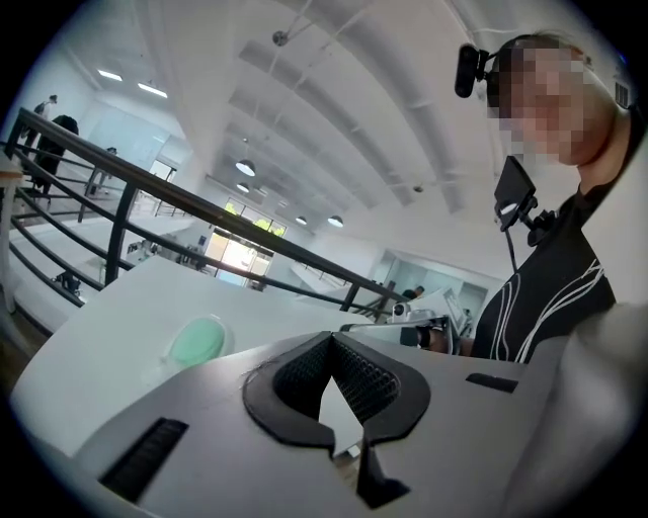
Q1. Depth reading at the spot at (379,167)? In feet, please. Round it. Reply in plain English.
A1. Maybe 11 feet.

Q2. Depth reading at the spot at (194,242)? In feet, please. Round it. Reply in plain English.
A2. Maybe 18 feet.

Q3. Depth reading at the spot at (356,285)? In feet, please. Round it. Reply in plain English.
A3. Maybe 4 feet.

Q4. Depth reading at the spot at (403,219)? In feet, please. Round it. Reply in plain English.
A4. Maybe 14 feet.

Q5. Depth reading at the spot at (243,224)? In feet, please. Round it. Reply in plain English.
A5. Maybe 2 feet.

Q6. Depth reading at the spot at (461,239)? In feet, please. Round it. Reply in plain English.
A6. Maybe 10 feet.

